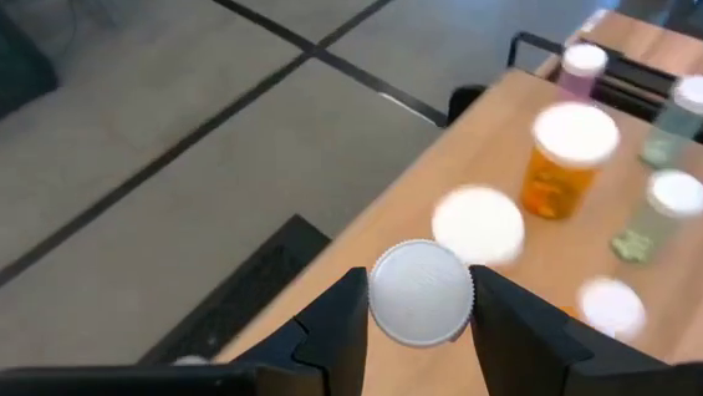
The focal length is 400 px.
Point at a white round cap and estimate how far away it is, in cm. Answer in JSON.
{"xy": [421, 293], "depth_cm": 10.1}
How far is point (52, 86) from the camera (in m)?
2.094
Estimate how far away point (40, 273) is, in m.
1.465
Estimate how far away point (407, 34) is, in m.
2.004
